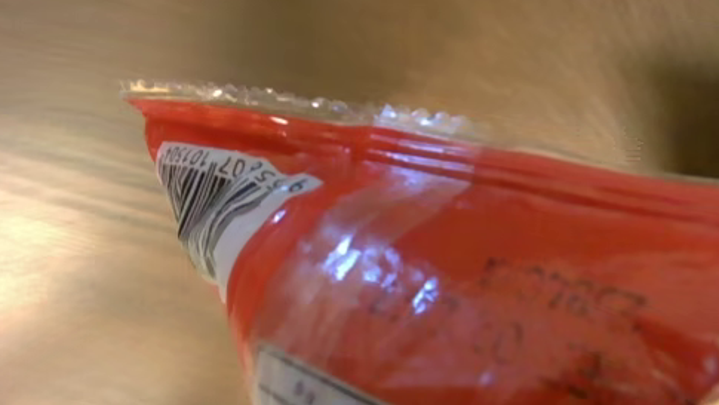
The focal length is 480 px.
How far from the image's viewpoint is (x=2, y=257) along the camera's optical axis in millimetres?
263

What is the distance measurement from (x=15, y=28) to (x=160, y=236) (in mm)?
113

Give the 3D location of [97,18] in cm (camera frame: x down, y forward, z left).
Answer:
(-8.0, 20.8, 11.3)

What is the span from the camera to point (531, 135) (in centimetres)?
18.7

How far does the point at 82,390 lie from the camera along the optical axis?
285 mm

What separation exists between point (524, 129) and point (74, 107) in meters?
0.201

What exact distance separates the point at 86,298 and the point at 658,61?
29.0 cm

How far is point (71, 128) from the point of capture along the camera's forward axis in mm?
228

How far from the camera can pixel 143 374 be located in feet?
0.889

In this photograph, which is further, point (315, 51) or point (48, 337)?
point (48, 337)

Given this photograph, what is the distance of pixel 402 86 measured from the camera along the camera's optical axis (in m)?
0.192

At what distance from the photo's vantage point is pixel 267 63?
199mm

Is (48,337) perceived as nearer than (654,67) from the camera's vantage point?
No

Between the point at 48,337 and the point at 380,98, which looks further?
the point at 48,337

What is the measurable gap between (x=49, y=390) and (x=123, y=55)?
0.683ft

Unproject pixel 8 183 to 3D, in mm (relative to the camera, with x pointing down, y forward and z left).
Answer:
(-10, 246, 177)

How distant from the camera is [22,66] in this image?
223mm
